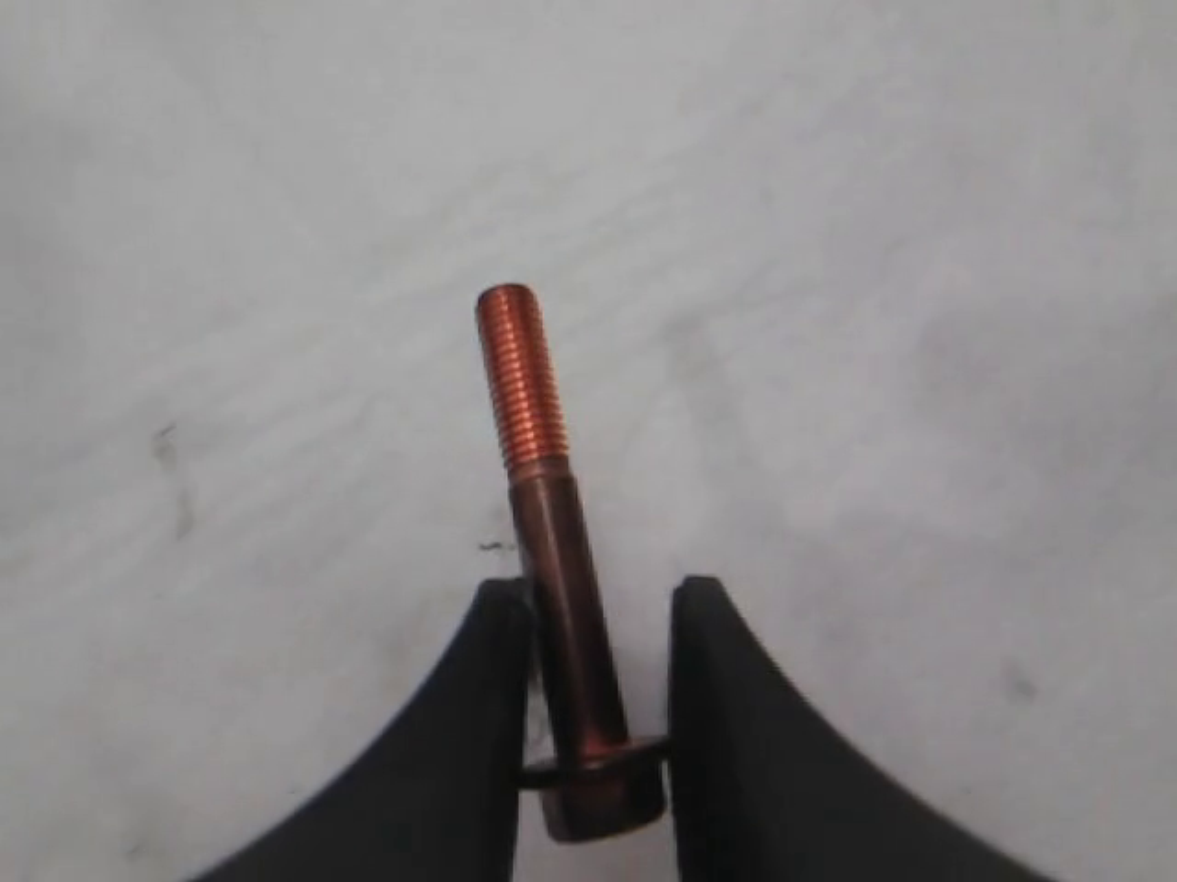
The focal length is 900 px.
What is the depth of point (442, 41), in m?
0.185
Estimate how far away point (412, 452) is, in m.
0.182
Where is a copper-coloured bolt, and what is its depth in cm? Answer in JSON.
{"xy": [602, 780], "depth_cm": 10.3}
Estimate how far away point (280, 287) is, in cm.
18.4
